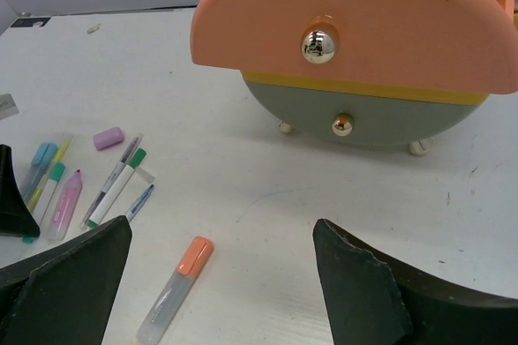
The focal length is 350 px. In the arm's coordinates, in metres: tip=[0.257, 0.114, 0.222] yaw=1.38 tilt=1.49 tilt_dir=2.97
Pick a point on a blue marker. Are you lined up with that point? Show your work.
Blue marker: at (140, 201)
Going straight down, the gripper lands at: (284, 332)
Error right in the picture ≈ -0.168 m
Error up in the picture ≈ 0.160 m
Picture right, in the arm's axes = (cos(yaw), sin(yaw)) = (cos(1.38), sin(1.38)) = (0.190, 0.982)
Picture up, in the arm's axes = (-sin(yaw), cos(yaw)) = (-0.982, 0.190)
Move = error right × picture right + error up × picture up = -0.168 × (0.190, 0.982) + 0.160 × (-0.982, 0.190) = (-0.189, -0.135) m
Goal = tip + move = (0.257, 0.114) + (-0.189, -0.135) = (0.068, -0.021) m
Length of the move = √((-0.189)² + (-0.135)²) = 0.232 m
Lined up (within 0.02 m)? 0.232 ≥ 0.02, so no
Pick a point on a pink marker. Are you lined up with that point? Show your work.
Pink marker: at (62, 216)
Going straight down, the gripper lands at: (284, 332)
Error right in the picture ≈ -0.269 m
Error up in the picture ≈ 0.146 m
Picture right, in the arm's axes = (cos(yaw), sin(yaw)) = (cos(1.38), sin(1.38)) = (0.190, 0.982)
Picture up, in the arm's axes = (-sin(yaw), cos(yaw)) = (-0.982, 0.190)
Move = error right × picture right + error up × picture up = -0.269 × (0.190, 0.982) + 0.146 × (-0.982, 0.190) = (-0.194, -0.236) m
Goal = tip + move = (0.257, 0.114) + (-0.194, -0.236) = (0.063, -0.122) m
Length of the move = √((-0.194)² + (-0.236)²) = 0.306 m
Lined up (within 0.02 m)? 0.306 ≥ 0.02, so no
